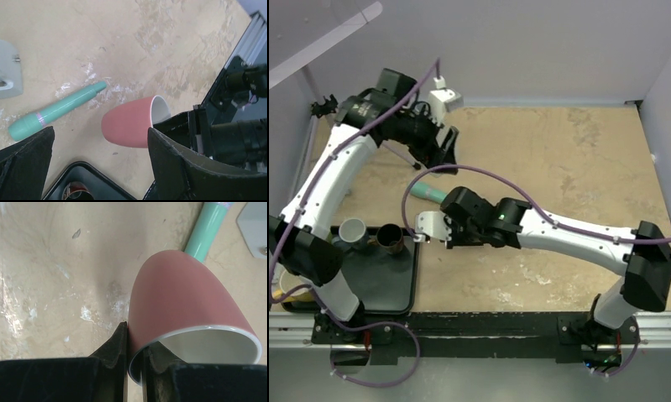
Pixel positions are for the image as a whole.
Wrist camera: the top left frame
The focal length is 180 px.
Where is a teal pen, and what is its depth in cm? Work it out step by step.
Location: (56, 110)
Opposite edges: (10, 134), (106, 83)
Apparent size = sqrt((106 - 10)^2 + (134 - 83)^2) = 109 px
True size: about 23.4 cm
Distance = focal length * true size / apparent size = 180 * 23.4 / 109 = 38.6 cm
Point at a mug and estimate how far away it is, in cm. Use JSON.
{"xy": [128, 127], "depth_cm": 27.7}
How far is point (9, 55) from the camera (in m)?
0.341
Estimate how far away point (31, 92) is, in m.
0.406
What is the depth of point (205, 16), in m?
0.573
